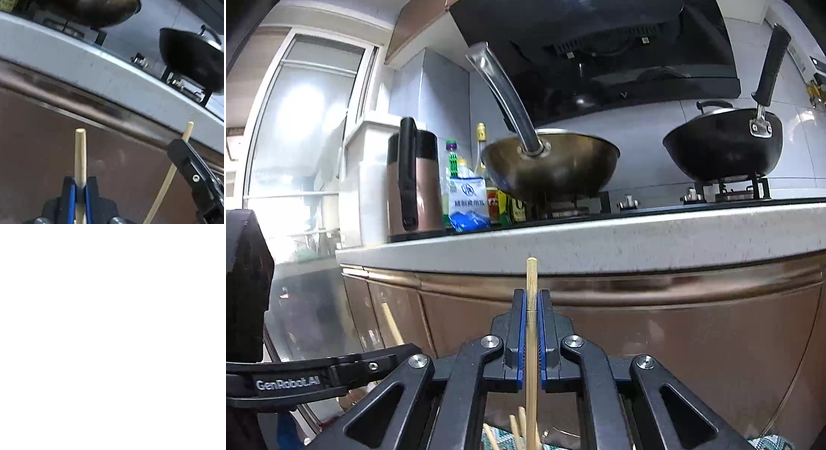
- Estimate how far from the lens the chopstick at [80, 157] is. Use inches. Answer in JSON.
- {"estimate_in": 4.6}
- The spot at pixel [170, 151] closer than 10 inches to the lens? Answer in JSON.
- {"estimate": true}
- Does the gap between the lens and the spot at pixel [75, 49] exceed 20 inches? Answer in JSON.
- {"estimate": false}
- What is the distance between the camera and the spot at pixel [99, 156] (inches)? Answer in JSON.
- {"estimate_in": 10.9}
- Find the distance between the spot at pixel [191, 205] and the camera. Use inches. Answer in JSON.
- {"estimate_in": 15.0}
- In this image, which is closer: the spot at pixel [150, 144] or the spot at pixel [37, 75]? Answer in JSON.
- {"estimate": "spot at pixel [37, 75]"}
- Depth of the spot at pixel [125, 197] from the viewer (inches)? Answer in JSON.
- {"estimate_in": 12.6}
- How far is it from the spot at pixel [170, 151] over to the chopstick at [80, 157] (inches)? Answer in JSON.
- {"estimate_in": 3.3}
